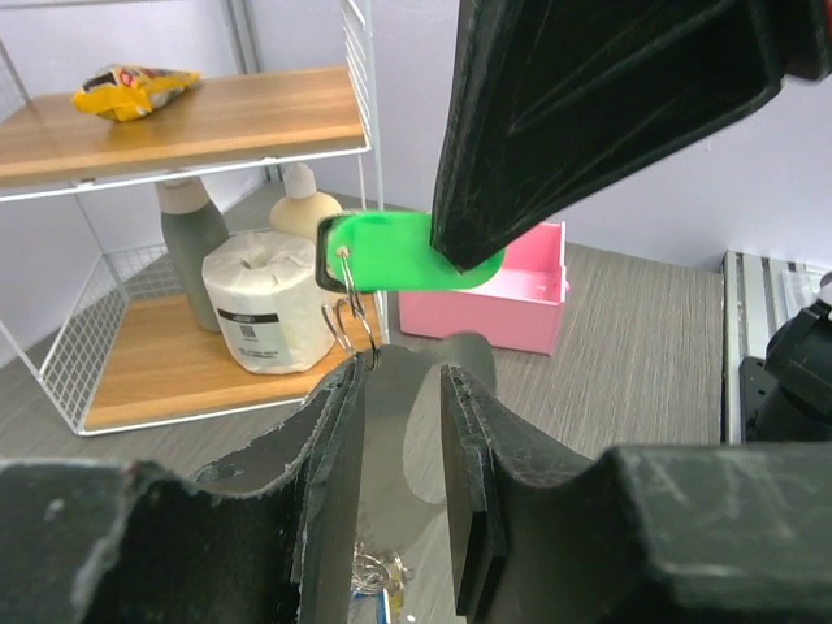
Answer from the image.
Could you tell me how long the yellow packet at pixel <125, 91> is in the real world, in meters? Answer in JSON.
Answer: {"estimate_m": 0.080}
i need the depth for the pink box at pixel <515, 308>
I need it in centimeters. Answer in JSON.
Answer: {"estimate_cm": 50.4}
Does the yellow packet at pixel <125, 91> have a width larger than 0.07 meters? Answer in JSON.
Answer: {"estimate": false}
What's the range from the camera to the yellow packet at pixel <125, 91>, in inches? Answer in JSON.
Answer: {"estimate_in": 14.8}
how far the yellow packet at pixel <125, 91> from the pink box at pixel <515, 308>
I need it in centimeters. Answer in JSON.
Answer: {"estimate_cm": 37.5}
